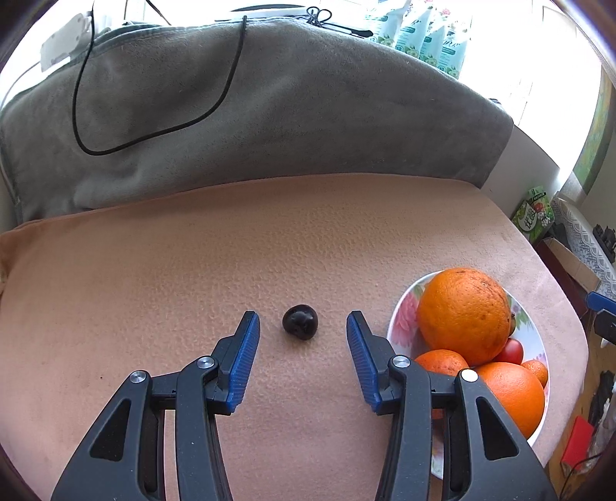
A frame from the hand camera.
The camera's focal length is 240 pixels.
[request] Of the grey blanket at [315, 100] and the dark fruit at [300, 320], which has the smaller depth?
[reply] the dark fruit
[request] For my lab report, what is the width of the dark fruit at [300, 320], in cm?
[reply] 2.3 cm
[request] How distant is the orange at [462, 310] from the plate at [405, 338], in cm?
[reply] 4.6 cm
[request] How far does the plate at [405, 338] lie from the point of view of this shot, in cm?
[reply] 14.2 cm
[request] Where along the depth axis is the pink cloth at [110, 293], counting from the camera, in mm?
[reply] 151 mm
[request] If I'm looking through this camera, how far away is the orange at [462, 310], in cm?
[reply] 10.9 cm
